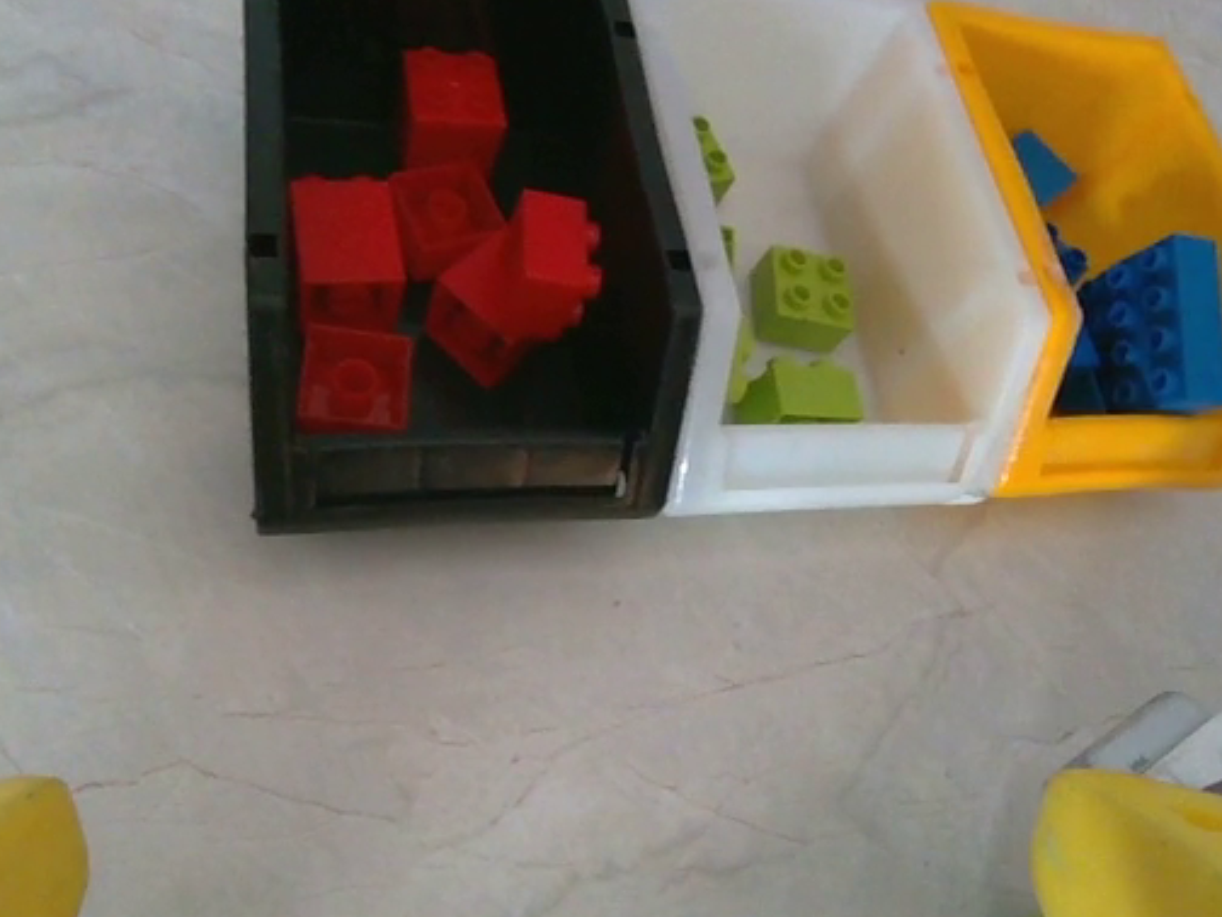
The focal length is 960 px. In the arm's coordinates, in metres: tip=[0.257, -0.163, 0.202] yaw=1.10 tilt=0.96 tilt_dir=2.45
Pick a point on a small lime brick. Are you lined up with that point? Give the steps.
Small lime brick: at (801, 299)
Where the gripper would land if lowered vertically: (346, 906)
Error right in the image ≈ 0.143 m
Error up in the image ≈ 0.202 m
Image right, in the arm's axes = (cos(yaw), sin(yaw)) = (cos(1.10), sin(1.10)) = (0.454, 0.891)
Image up, in the arm's axes = (-sin(yaw), cos(yaw)) = (-0.891, 0.454)
Move = error right · image right + error up · image up = 0.143 · (0.454, 0.891) + 0.202 · (-0.891, 0.454) = (-0.115, 0.219) m
Target = tip + move = (0.257, -0.163) + (-0.115, 0.219) = (0.142, 0.056) m
Length of the move = √((-0.115)² + 0.219²) = 0.247 m
Lined up (within 0.02 m)? 0.247 ≥ 0.02, so no
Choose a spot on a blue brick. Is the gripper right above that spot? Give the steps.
Blue brick: at (1152, 311)
Where the gripper would land if lowered vertically: (346, 906)
Error right in the image ≈ 0.269 m
Error up in the image ≈ 0.197 m
Image right, in the arm's axes = (cos(yaw), sin(yaw)) = (cos(1.10), sin(1.10)) = (0.454, 0.891)
Image up, in the arm's axes = (-sin(yaw), cos(yaw)) = (-0.891, 0.454)
Move = error right · image right + error up · image up = 0.269 · (0.454, 0.891) + 0.197 · (-0.891, 0.454) = (-0.053, 0.329) m
Target = tip + move = (0.257, -0.163) + (-0.053, 0.329) = (0.204, 0.166) m
Length of the move = √((-0.053)² + 0.329²) = 0.333 m
Lined up (within 0.02 m)? 0.333 ≥ 0.02, so no
